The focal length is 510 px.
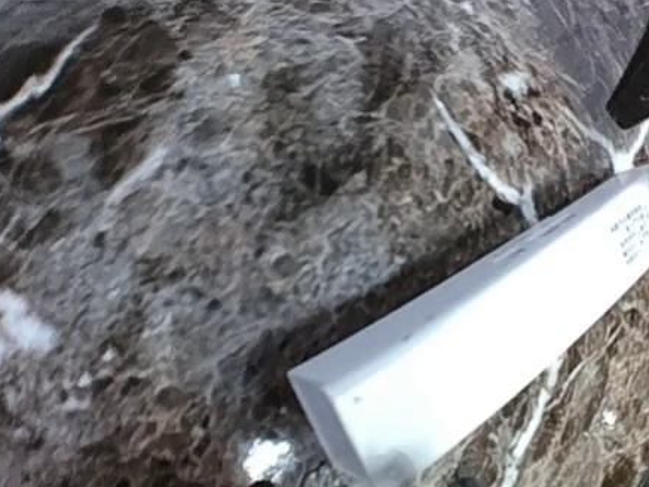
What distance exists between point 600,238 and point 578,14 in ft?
0.388

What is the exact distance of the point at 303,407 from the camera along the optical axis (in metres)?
0.106

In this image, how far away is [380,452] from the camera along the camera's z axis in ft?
0.309

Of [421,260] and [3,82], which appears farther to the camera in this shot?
[421,260]

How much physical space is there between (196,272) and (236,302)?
1.1cm

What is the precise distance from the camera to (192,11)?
0.116 metres

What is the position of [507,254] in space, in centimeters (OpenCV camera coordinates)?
(4.8, 0.3, 12.8)

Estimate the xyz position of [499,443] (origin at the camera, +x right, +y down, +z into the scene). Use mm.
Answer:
(52, 61, 141)

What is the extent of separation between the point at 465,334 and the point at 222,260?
56 millimetres

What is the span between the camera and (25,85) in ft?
0.320

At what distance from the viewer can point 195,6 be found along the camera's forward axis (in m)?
0.116

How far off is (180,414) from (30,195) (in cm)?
5.7

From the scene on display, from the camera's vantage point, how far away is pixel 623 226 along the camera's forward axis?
138 millimetres

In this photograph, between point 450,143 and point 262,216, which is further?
point 450,143

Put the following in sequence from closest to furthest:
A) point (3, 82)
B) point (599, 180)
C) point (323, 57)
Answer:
point (3, 82), point (323, 57), point (599, 180)

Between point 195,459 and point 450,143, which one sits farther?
point 450,143

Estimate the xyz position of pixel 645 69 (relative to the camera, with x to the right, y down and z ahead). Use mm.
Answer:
(115, -63, 151)

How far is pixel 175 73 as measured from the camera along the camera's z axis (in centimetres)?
11.3

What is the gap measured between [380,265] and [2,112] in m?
0.099

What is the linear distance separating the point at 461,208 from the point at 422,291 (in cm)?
2.8

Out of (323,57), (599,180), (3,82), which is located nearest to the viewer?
(3,82)

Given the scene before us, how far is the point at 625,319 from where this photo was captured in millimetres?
175

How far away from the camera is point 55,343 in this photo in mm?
95
